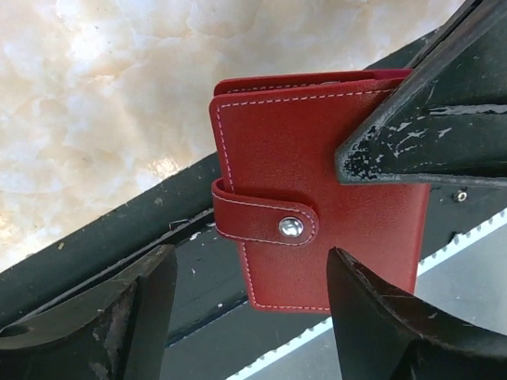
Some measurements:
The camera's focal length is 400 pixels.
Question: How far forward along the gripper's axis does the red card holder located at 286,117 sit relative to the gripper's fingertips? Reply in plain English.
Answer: Moving straight along its axis, the tool tip reaches the level of the red card holder located at 286,117 after 1.3 in.

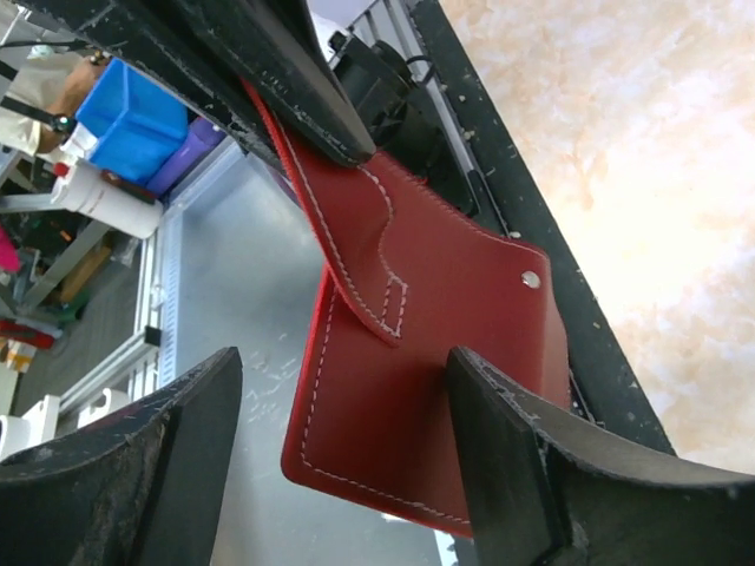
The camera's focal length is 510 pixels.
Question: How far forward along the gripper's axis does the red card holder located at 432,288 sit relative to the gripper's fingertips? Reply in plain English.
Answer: Moving straight along its axis, the tool tip reaches the level of the red card holder located at 432,288 after 0.4 in.

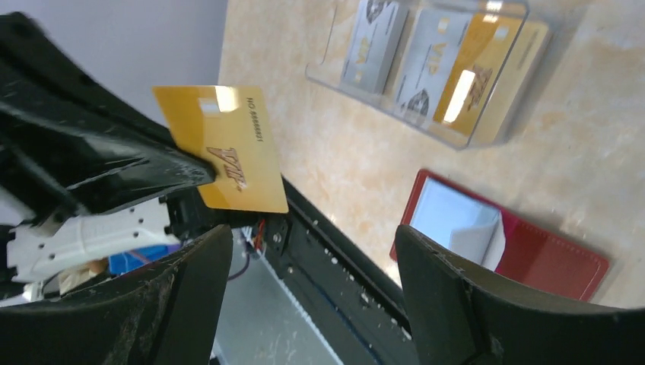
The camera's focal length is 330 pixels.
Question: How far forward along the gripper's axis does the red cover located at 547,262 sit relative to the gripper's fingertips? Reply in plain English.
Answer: Moving straight along its axis, the tool tip reaches the level of the red cover located at 547,262 after 1.2 in.

